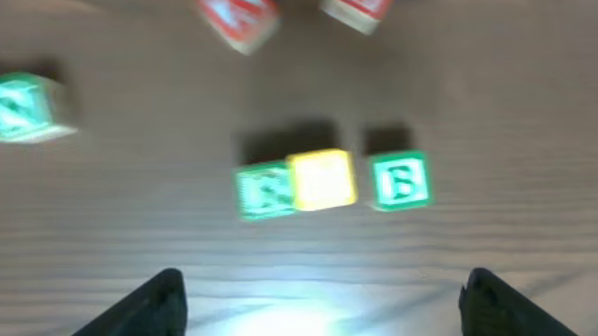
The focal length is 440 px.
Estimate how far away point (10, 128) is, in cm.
22.3
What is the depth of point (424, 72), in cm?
27.8
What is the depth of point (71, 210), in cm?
25.4
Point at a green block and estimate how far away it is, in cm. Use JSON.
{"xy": [401, 169], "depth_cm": 24.4}
